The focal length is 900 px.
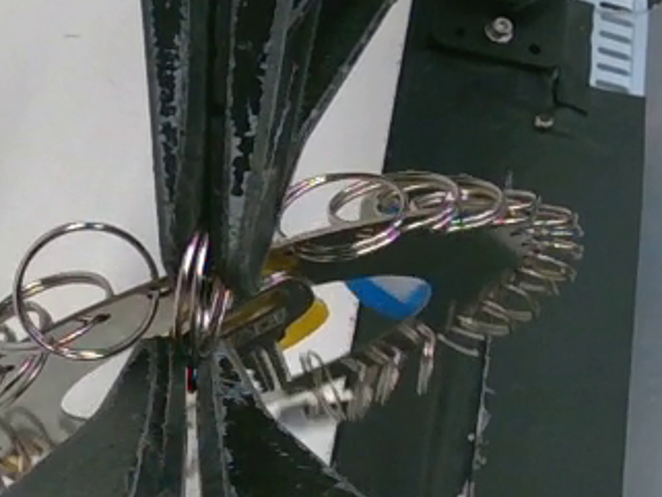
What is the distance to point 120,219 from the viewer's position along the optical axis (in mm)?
415

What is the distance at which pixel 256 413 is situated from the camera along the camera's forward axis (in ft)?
0.35

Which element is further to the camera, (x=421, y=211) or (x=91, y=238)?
(x=91, y=238)

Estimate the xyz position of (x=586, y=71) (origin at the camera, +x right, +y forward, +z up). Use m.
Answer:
(0.130, 0.488, 0.092)

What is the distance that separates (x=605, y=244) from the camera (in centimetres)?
45.6

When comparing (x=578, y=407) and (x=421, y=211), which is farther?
(x=578, y=407)

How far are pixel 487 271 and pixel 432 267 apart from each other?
0.40 inches

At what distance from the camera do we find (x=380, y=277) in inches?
6.21

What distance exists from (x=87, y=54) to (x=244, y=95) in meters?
0.35

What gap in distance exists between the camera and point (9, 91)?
42.7cm

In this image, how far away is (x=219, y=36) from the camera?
11.5 centimetres

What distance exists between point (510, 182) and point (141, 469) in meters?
0.39

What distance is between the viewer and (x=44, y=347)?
5.93 inches

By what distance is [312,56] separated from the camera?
14.2 cm

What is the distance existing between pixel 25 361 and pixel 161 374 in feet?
0.14

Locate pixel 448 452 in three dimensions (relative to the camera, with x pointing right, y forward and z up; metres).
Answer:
(0.050, 0.406, -0.090)

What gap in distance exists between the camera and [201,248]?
125mm

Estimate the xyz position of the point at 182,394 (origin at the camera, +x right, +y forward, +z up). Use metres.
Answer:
(-0.020, 0.118, -0.019)

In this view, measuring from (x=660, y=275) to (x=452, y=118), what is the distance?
12.5cm
